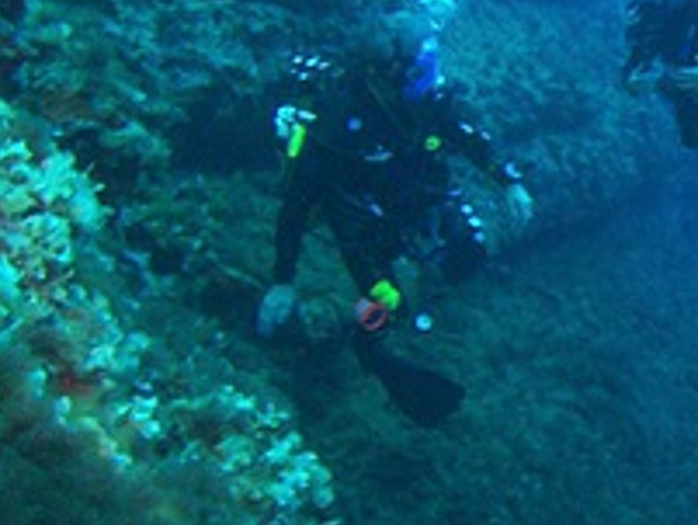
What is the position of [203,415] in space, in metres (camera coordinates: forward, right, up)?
(5.15, -0.64, -0.71)

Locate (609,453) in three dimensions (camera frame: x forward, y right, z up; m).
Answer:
(8.23, 2.10, -1.54)

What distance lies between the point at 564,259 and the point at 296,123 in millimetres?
5091

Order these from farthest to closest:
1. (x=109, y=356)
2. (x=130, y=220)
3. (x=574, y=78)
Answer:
(x=574, y=78)
(x=130, y=220)
(x=109, y=356)

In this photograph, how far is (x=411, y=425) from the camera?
7.03 m

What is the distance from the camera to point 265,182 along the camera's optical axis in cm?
735

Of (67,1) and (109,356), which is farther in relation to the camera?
(67,1)

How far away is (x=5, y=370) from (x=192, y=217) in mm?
2950

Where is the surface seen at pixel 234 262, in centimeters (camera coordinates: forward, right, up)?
(667, -64, 0)

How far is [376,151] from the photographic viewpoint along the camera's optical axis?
6260 millimetres

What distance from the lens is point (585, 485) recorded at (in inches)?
306

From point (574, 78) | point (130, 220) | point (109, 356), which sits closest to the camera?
point (109, 356)

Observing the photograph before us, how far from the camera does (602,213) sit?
1116 centimetres

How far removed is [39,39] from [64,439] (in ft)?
10.0

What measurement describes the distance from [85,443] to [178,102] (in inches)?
146

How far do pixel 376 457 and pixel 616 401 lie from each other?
9.01 ft

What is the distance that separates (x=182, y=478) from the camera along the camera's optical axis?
435 centimetres

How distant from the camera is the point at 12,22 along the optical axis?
5993 millimetres

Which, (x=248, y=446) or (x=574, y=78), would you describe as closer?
(x=248, y=446)

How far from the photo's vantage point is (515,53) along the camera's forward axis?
37.2 feet

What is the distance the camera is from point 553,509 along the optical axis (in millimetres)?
7413

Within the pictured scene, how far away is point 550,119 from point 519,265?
7.04 ft
